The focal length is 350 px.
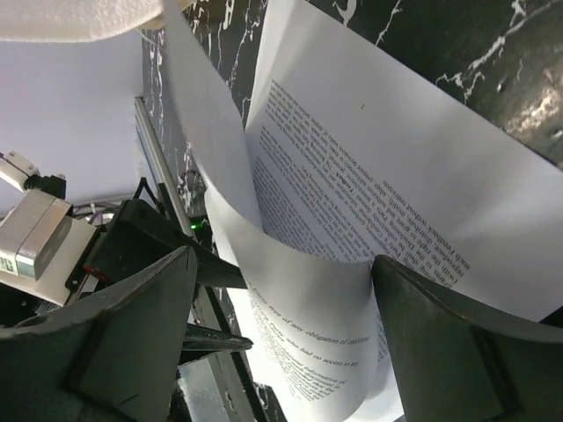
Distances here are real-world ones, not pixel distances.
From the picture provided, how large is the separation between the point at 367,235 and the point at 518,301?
0.071 metres

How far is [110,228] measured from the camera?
0.251m

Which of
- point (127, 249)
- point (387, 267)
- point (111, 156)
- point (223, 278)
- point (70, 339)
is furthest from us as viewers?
point (111, 156)

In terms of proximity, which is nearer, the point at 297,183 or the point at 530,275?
the point at 530,275

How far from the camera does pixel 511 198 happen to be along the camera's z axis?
109mm

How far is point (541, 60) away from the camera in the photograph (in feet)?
0.313

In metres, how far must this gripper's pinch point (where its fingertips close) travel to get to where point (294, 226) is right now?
0.084

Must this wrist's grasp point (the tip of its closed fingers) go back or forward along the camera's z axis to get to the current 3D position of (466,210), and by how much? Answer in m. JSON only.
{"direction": "back", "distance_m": 0.026}

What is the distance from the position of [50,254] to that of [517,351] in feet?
0.804

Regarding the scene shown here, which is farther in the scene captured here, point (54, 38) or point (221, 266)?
point (221, 266)

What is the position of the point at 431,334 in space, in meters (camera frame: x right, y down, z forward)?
(0.037, 0.031, 0.087)

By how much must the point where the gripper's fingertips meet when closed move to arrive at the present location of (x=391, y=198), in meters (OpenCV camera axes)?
(0.049, -0.027, 0.004)

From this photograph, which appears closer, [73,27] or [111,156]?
[73,27]

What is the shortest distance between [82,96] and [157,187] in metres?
0.213

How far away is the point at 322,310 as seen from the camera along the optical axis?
0.510ft

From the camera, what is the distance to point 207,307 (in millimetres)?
472

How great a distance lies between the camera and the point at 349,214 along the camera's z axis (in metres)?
0.180

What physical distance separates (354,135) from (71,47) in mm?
565

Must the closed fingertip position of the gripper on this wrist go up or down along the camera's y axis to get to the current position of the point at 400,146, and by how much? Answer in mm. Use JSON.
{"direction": "up", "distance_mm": 48}

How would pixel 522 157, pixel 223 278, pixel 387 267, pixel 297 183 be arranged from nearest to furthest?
pixel 522 157 < pixel 387 267 < pixel 297 183 < pixel 223 278

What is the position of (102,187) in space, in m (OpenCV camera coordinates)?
(-0.431, -0.064, 0.809)

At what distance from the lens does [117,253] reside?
0.253 meters

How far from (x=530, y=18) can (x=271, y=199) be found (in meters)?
0.180

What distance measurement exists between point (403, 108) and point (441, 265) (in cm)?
6.5

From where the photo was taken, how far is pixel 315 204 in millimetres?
205

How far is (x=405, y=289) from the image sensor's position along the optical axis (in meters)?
0.106

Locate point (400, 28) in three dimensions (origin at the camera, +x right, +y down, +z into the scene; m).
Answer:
(0.045, -0.072, 0.133)
